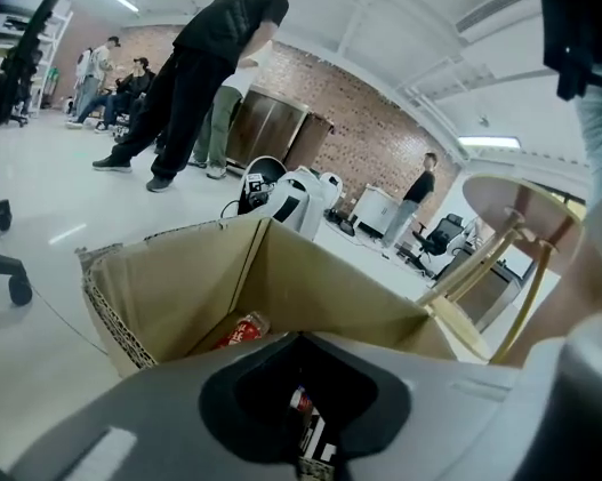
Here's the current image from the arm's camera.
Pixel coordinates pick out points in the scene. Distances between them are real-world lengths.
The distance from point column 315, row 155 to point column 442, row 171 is 3.27 meters.
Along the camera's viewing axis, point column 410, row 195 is 2.43 meters out.
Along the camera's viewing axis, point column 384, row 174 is 3.17 meters out.
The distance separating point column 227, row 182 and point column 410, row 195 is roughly 2.59 meters.
